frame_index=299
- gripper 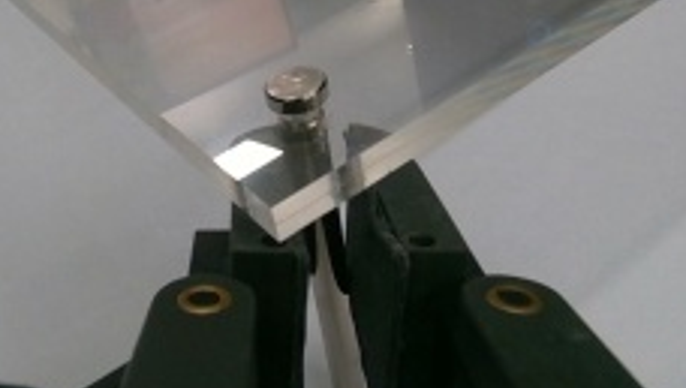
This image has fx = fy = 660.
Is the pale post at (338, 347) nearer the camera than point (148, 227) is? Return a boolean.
true
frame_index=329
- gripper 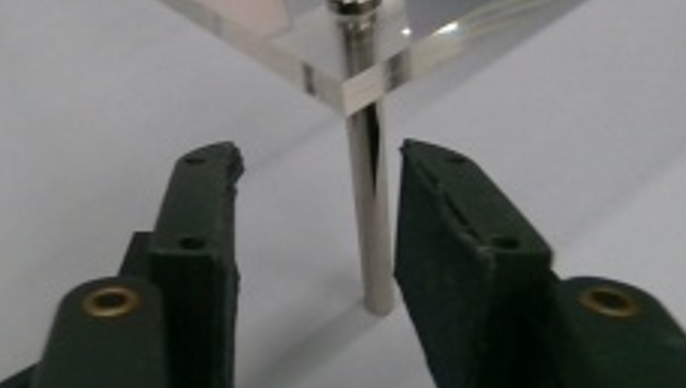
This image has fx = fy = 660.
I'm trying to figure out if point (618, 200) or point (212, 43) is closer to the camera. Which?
point (618, 200)
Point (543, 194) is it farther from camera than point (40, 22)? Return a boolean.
false
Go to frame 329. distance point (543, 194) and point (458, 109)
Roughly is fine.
3 centimeters
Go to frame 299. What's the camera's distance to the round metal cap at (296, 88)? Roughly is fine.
7 centimeters
